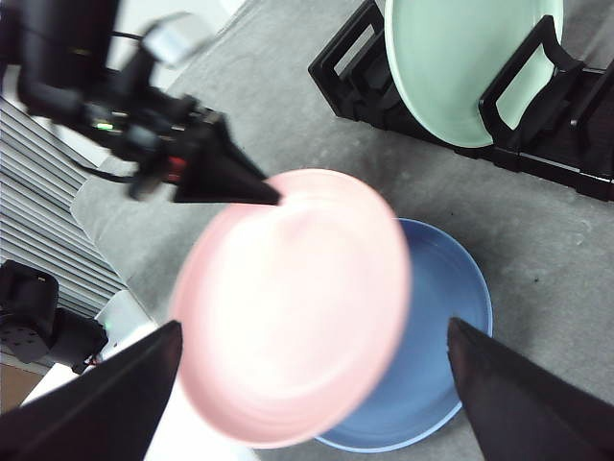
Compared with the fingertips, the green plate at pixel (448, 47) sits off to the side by 0.114 metres right.
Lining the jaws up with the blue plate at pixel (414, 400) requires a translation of 0.074 metres right and 0.165 metres down.
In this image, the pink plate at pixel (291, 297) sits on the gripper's left.
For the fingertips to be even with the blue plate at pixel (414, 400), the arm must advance 0.152 metres.
